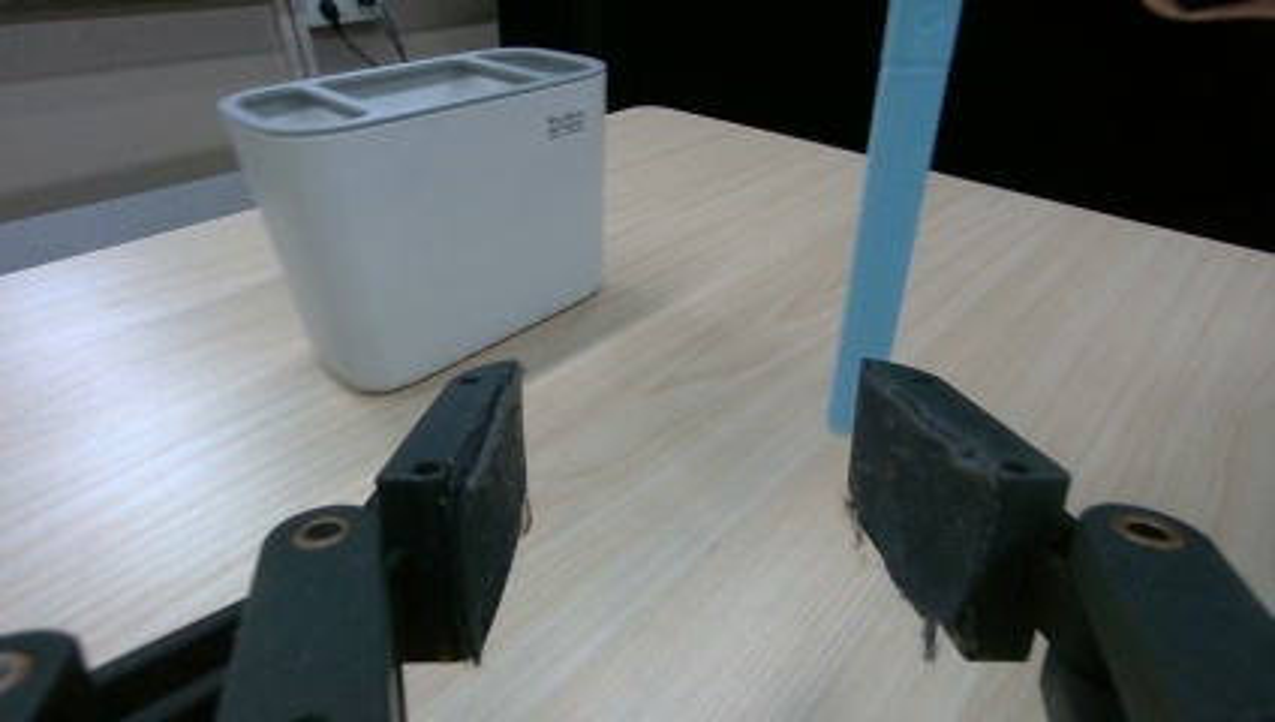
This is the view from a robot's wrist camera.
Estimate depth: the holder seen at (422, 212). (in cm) 24.6 cm.
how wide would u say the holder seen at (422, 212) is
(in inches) 5.6 in.
